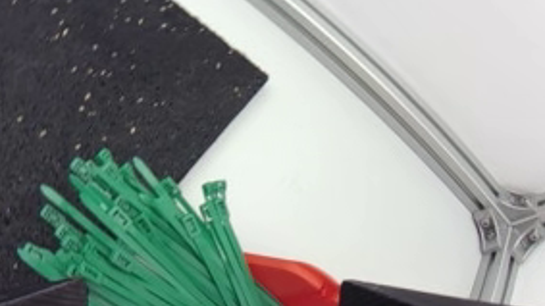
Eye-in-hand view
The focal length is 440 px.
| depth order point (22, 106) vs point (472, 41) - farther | Point (472, 41). |
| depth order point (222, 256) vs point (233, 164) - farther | Point (233, 164). |
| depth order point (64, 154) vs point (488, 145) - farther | Point (488, 145). |
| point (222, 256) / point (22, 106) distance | 207 mm. |
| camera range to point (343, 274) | 409 mm. |
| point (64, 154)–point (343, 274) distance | 276 mm. |
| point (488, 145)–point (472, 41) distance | 141 mm. |
